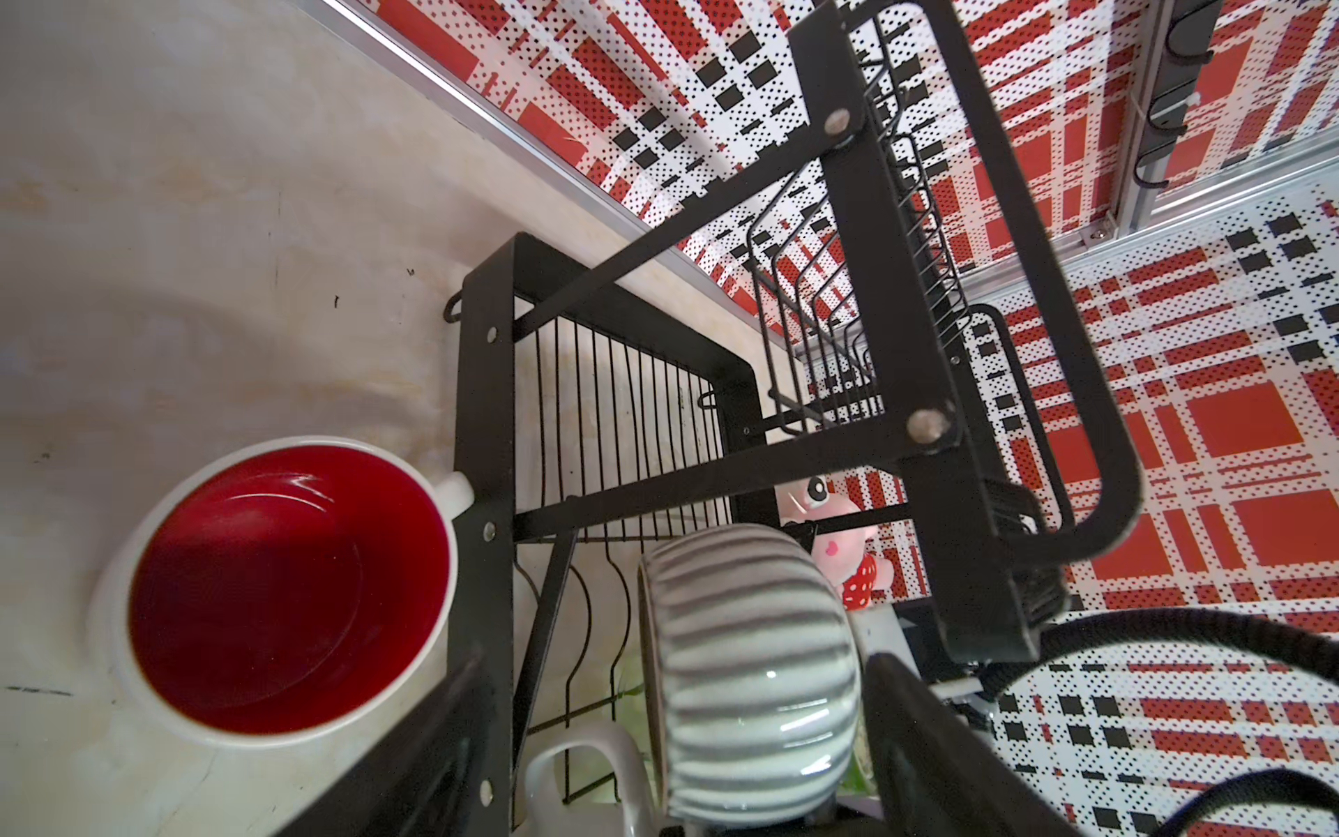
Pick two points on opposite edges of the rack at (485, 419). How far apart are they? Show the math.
Real span ~ 24.2 cm
Edge pixels: (456, 446), (1069, 296)
Apparent span = sqrt((1069 - 456)**2 + (446 - 296)**2) = 631 px
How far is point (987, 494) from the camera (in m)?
0.122
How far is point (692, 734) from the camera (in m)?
0.153
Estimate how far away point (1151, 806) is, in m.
0.530
